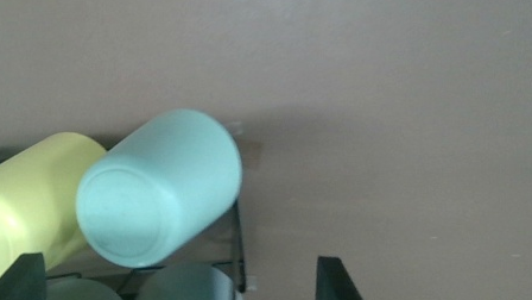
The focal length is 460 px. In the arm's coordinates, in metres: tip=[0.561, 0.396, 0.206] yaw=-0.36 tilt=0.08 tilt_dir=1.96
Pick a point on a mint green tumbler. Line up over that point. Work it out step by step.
Mint green tumbler: pixel (170, 180)
Going straight down, the gripper lands at: (200, 212)
Gap right in the image ≈ -0.013 m
Gap up in the image ≈ 0.018 m
Image right, in the arm's axes = (cos(yaw), sin(yaw)) = (cos(-0.36), sin(-0.36)) = (0.936, -0.352)
Image up, in the arm's axes = (-sin(yaw), cos(yaw)) = (0.352, 0.936)
Move = gap right * image right + gap up * image up = -0.013 * (0.936, -0.352) + 0.018 * (0.352, 0.936) = (-0.006, 0.021) m
Goal = tip + move = (0.561, 0.396) + (-0.006, 0.021) = (0.555, 0.417) m
Length of the move = sqrt((-0.006)^2 + 0.021^2) = 0.022 m
Lined up already (within 0.02 m)? 0.022 >= 0.02, so no
